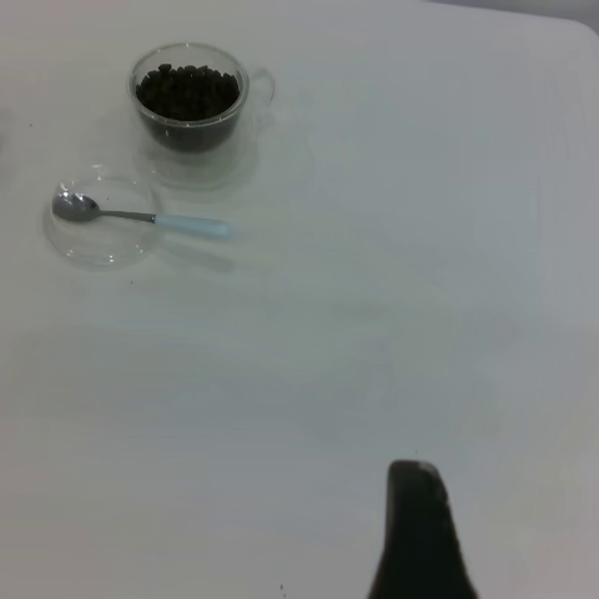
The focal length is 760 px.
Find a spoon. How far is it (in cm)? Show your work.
Position in the image: (74, 206)
Opposite edges: (53, 201), (226, 238)
Size in the image = √((226 - 53)² + (238 - 201)²) = 177 px
True size ≈ 13.1 cm
Distance from the camera = focal length × true size / size in the image = 760 × 13.1 / 177 = 56.2 cm
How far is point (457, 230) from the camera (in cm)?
58.4
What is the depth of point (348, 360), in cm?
51.9
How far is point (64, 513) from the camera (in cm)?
45.2
